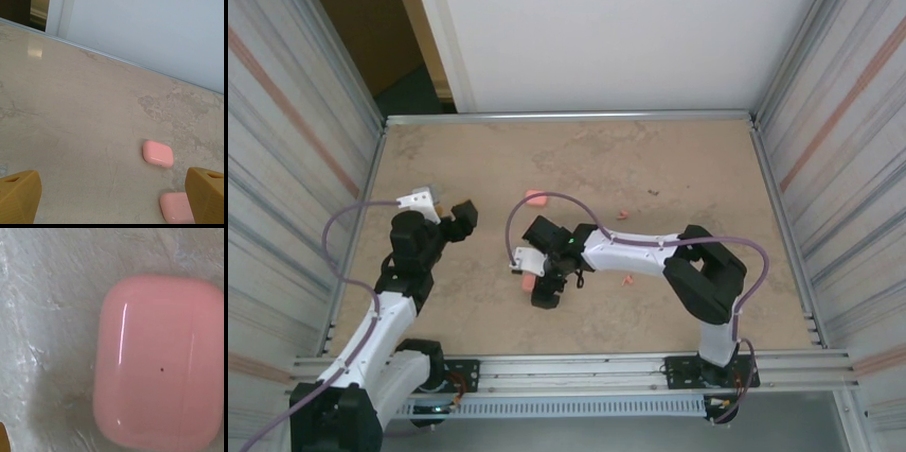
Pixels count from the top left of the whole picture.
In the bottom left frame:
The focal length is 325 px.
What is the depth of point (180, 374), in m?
0.106
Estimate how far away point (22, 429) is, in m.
0.126
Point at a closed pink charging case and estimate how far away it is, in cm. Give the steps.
Location: (163, 363)
Opposite edges: (152, 450), (171, 276)
Apparent size = √((171 - 152)² + (450 - 276)²) = 175 px
Real size ≈ 6.0 cm
Depth = focal length × real size / apparent size = 325 × 6.0 / 175 = 11.1 cm
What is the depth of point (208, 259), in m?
0.122
